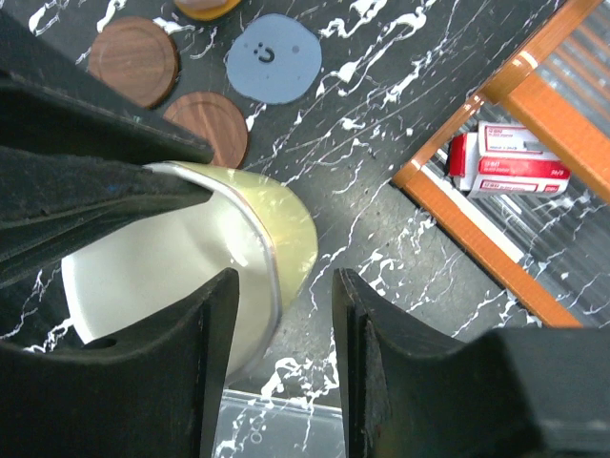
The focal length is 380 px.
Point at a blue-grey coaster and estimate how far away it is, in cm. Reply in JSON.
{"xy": [274, 61], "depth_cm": 34.9}
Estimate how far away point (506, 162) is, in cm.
29.5
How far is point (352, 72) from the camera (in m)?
0.345
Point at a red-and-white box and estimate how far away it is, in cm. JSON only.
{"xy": [498, 159], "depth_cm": 29.6}
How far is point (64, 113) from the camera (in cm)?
9.1
